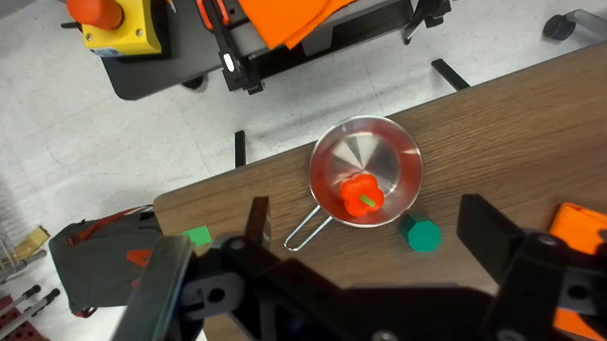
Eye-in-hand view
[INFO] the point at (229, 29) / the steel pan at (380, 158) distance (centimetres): 24.7
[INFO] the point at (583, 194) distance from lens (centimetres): 44.4
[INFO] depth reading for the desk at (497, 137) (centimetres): 44.0
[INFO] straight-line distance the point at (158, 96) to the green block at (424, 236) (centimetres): 103.8
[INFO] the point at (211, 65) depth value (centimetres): 43.7
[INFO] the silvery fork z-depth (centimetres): Not in the image.
